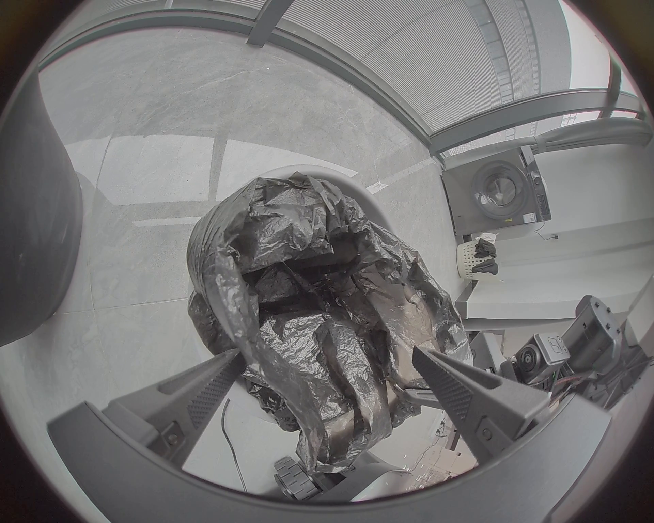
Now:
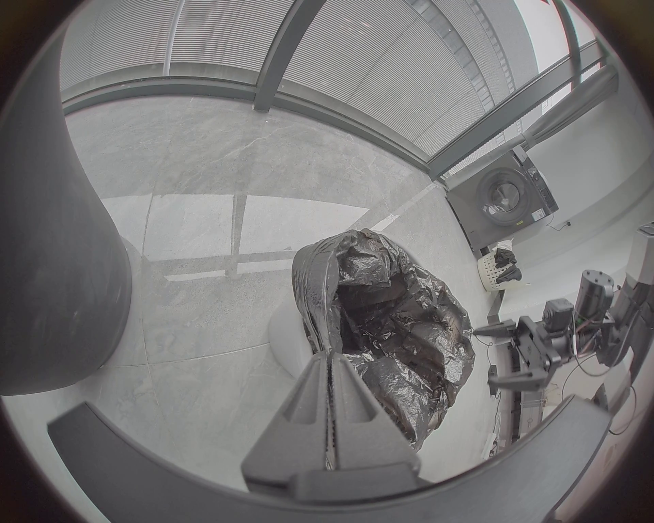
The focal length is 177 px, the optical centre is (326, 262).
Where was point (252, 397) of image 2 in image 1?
[194, 350]
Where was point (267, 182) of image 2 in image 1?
[241, 117]
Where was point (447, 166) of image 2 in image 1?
[449, 144]
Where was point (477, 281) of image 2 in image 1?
[452, 265]
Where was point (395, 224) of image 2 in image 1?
[382, 192]
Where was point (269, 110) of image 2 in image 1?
[264, 46]
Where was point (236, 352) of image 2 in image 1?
[179, 301]
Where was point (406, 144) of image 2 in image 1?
[411, 111]
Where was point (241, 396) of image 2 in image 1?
[182, 348]
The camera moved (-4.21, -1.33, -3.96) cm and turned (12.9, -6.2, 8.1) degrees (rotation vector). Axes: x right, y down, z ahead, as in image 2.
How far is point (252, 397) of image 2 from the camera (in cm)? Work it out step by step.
Same point in image 1: (194, 350)
Lens distortion: too large to triangulate
Depth: about 26.3 cm
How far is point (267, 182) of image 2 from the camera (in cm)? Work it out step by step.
Same point in image 1: (241, 117)
Lens distortion: too large to triangulate
Depth: about 46.1 cm
